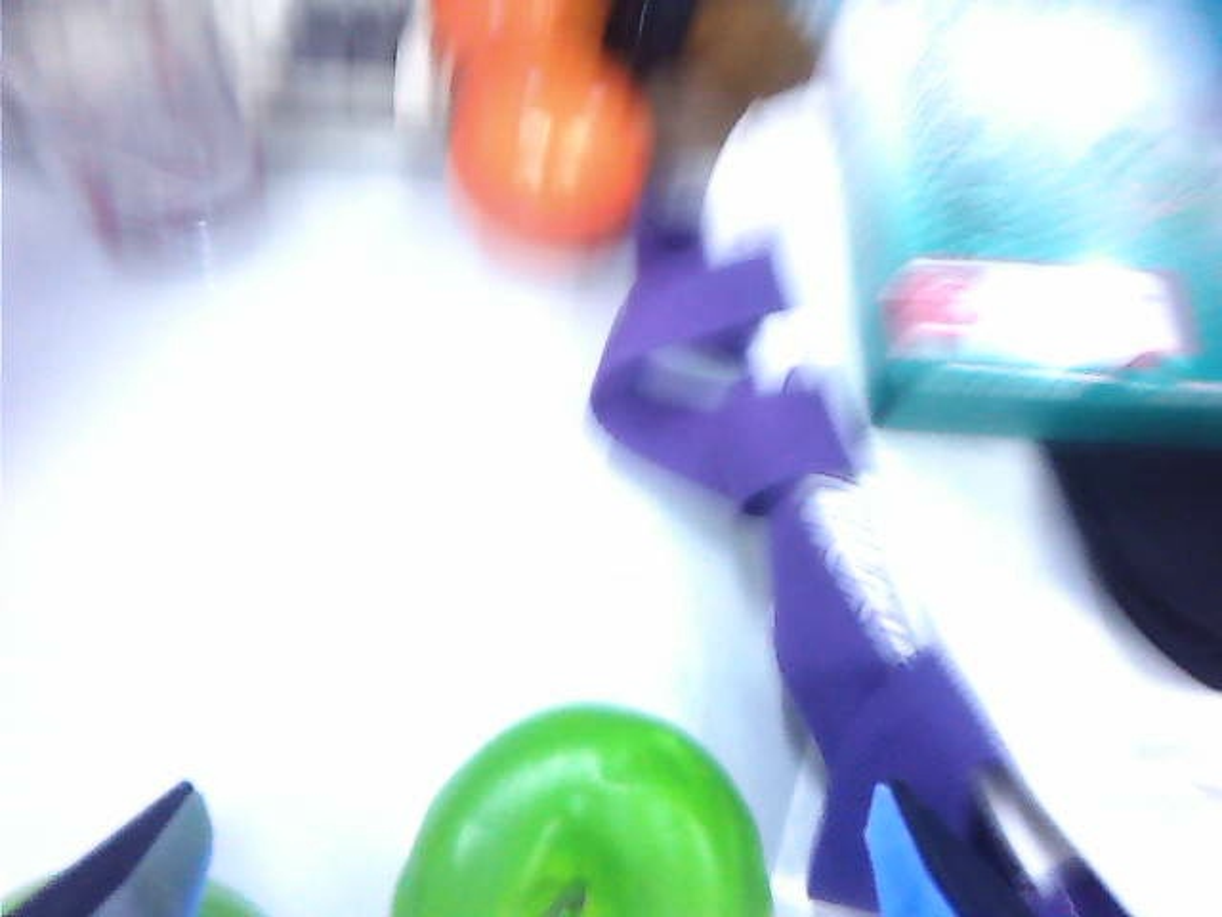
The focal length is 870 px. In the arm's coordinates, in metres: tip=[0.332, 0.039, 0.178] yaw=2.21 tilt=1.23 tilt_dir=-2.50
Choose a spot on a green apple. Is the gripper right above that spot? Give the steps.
Green apple: pixel (583, 822)
Spot straight below the gripper: below the picture
Gap right in the picture ~ 0.000 m
Gap up in the picture ~ 0.023 m
Picture right, in the arm's axes = (cos(yaw), sin(yaw)) = (cos(2.21), sin(2.21)) = (-0.597, 0.803)
Picture up, in the arm's axes = (-sin(yaw), cos(yaw)) = (-0.803, -0.597)
Move = gap right * picture right + gap up * picture up = 0.000 * (-0.597, 0.803) + 0.023 * (-0.803, -0.597) = (-0.018, -0.014) m
Goal = tip + move = (0.332, 0.039) + (-0.018, -0.014) = (0.314, 0.025) m
Length of the move = sqrt((-0.018)**2 + (-0.014)**2) = 0.023 m
Lined up (within 0.02 m)? 0.023 >= 0.02, so no
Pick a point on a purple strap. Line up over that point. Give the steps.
Purple strap: pixel (764, 421)
Spot straight below the gripper: below the picture
Gap right in the picture ~ 0.045 m
Gap up in the picture ~ 0.133 m
Picture right, in the arm's axes = (cos(yaw), sin(yaw)) = (cos(2.21), sin(2.21)) = (-0.597, 0.803)
Picture up, in the arm's axes = (-sin(yaw), cos(yaw)) = (-0.803, -0.597)
Move = gap right * picture right + gap up * picture up = 0.045 * (-0.597, 0.803) + 0.133 * (-0.803, -0.597) = (-0.134, -0.043) m
Goal = tip + move = (0.332, 0.039) + (-0.134, -0.043) = (0.198, -0.004) m
Length of the move = sqrt((-0.134)**2 + (-0.043)**2) = 0.141 m
Lined up before moving (within 0.02 m)? 0.141 >= 0.02, so no
